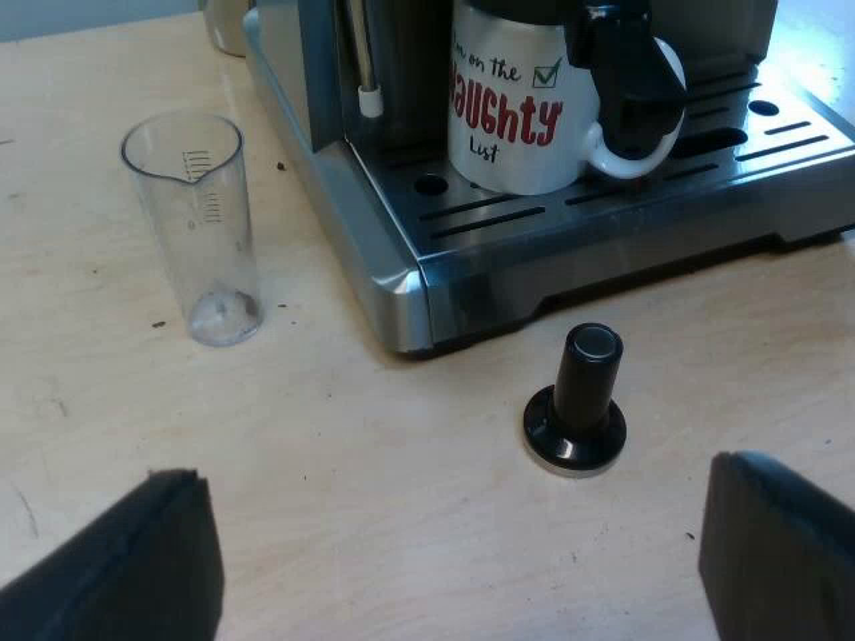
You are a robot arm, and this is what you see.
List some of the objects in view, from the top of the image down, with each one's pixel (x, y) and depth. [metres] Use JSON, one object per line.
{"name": "silver espresso machine", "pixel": [354, 94], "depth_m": 0.443}
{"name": "black portafilter", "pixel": [643, 99], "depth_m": 0.247}
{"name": "white mug", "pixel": [523, 119], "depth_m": 0.395}
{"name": "clear plastic measuring cup", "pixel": [187, 168], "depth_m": 0.381}
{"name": "black coffee tamper", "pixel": [573, 426], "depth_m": 0.373}

